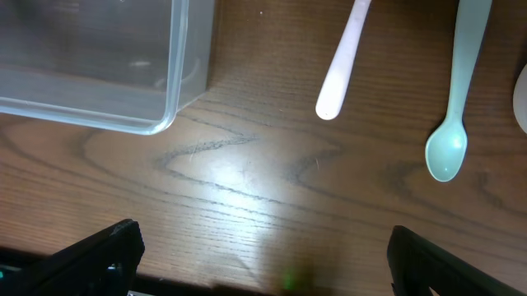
Prompt: one word, left or right: which side of the pale-blue spoon located at [452, 123] is the container located at [108, 67] on in the picture?
Response: left

Prompt: Relative to the white fork located at [342, 67], where is the pale-blue spoon located at [452, 123] along the camera's left/right, up/down and forward/back axes? (in centimetres) A rough figure will do.
Response: 9 right; 5 down; 0 back

Prompt: The container located at [108, 67] is the goal: which vertical direction on screen gets the pale-blue spoon located at [452, 123] there?
Response: up

